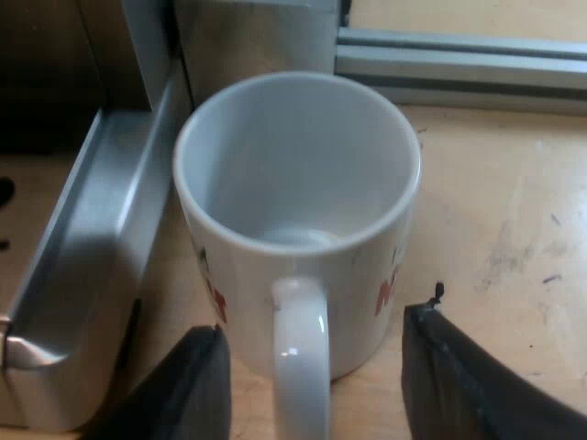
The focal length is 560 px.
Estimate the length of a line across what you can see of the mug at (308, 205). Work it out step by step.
Physical size ~ 12.5 cm
Endpoints: (271, 73), (355, 369)
Apparent size = sqrt((355 - 271)**2 + (369 - 73)**2) = 308 px
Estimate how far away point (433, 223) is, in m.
0.290
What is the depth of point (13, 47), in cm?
24.0
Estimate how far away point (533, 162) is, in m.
0.316
